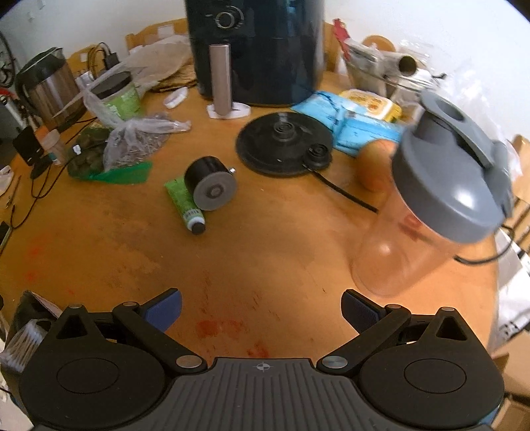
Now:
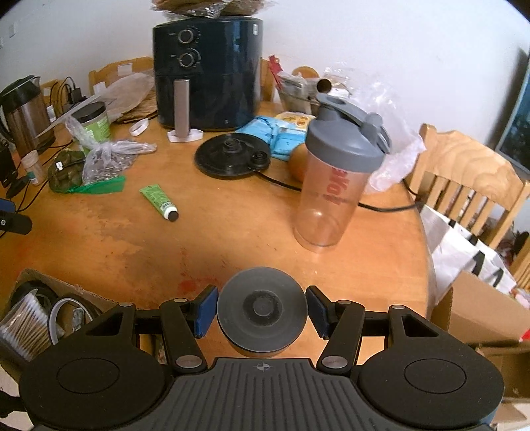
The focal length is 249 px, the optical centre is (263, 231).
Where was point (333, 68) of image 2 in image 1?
[409, 41]
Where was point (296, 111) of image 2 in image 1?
[367, 91]
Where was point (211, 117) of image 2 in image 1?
[260, 89]
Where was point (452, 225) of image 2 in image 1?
[520, 257]
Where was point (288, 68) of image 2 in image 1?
[356, 35]
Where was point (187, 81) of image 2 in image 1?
[227, 46]
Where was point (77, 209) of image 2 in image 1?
[94, 202]
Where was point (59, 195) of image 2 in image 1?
[78, 182]
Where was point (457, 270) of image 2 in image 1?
[515, 314]
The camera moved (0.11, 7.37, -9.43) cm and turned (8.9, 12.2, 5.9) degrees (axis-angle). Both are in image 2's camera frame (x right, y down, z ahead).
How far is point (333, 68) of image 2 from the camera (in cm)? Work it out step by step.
Same point in image 1: (409, 41)
Lens distortion: too large to triangulate
Depth ≈ 59.0 cm
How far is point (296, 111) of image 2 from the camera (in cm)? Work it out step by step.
Same point in image 1: (367, 91)
Lens distortion: too large to triangulate
Depth ≈ 55.8 cm
